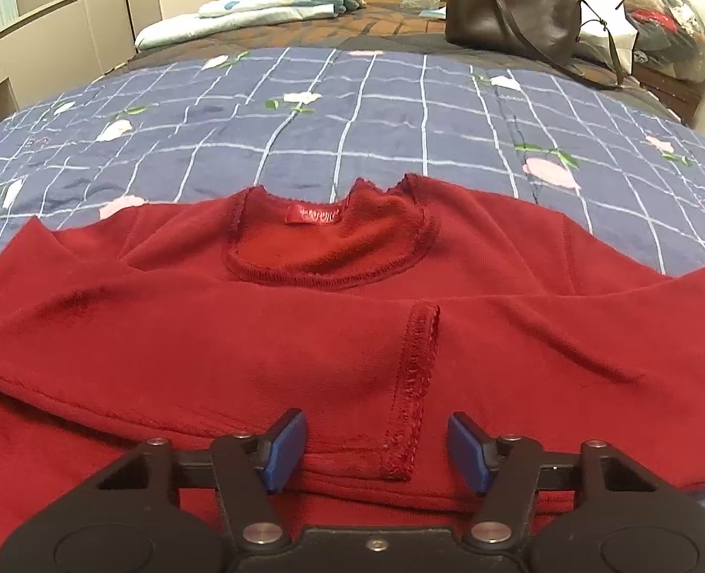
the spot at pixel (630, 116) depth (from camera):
16.8 inches
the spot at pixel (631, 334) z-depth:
7.1 inches
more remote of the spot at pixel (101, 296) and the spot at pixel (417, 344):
the spot at pixel (101, 296)
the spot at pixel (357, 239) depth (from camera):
9.4 inches
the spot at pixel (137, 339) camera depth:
7.3 inches
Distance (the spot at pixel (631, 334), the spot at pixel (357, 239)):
6.9 inches
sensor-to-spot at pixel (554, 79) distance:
18.4 inches
